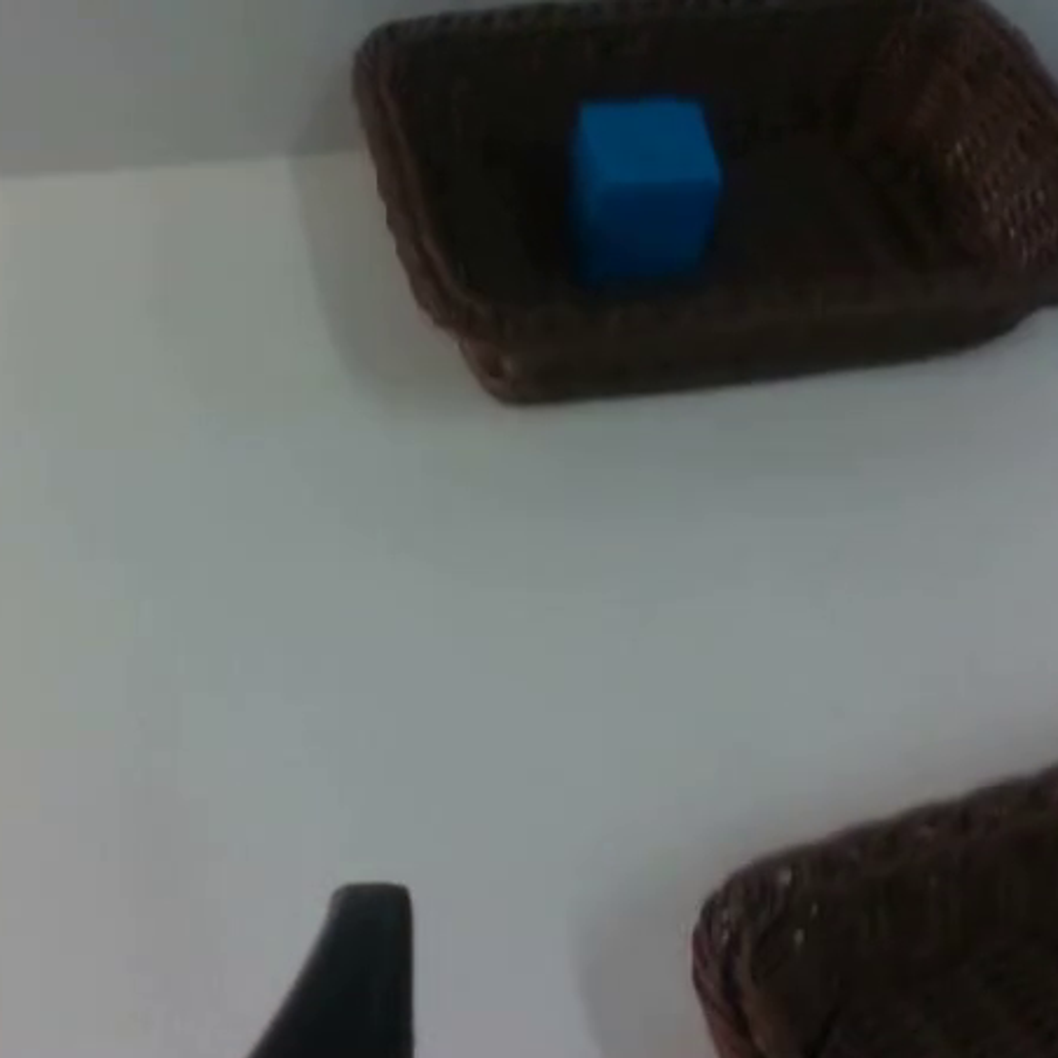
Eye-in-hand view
**Give your best guess for how wide the blue cube is. Use a full sentence.**
From the image, the width of the blue cube is estimated at 5.8 centimeters.

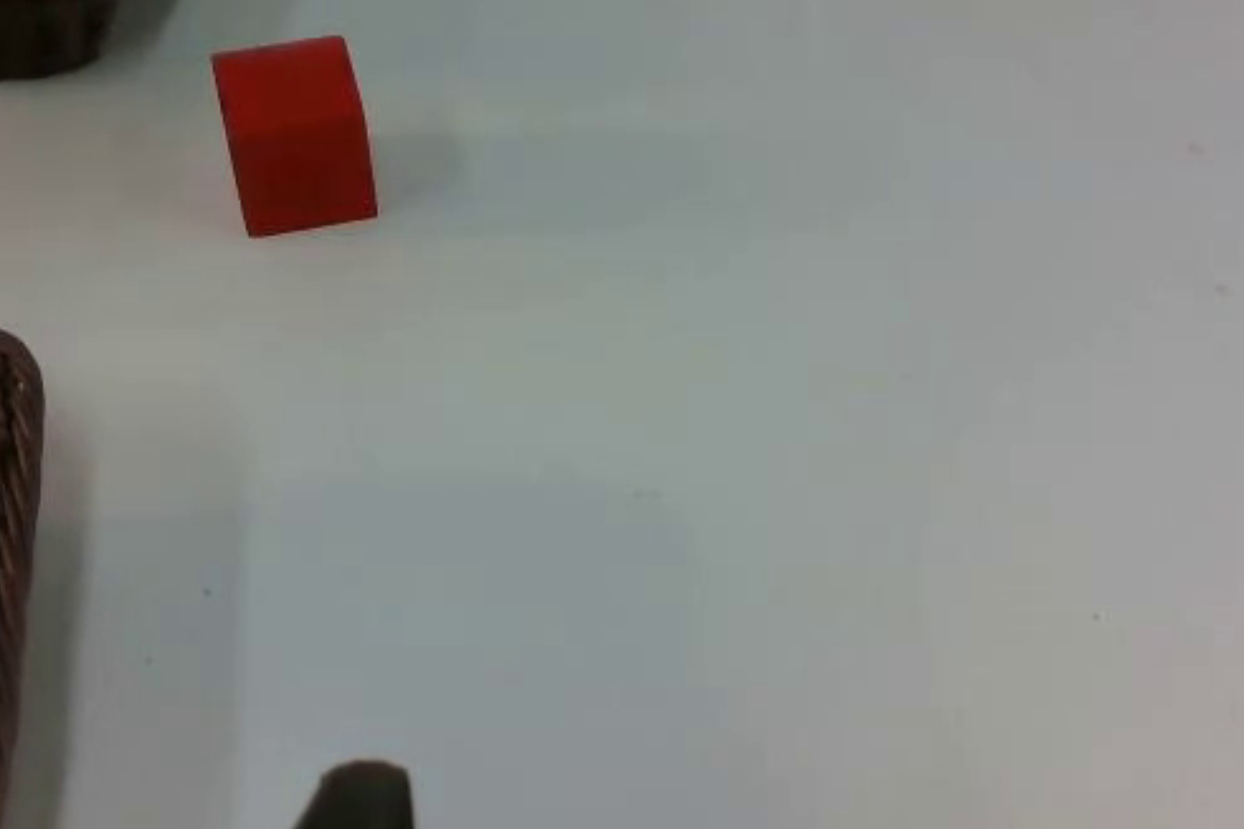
**Give your best guess for how wide the red cube is. Use a full sentence.**
From the image, the width of the red cube is estimated at 4.8 centimeters.

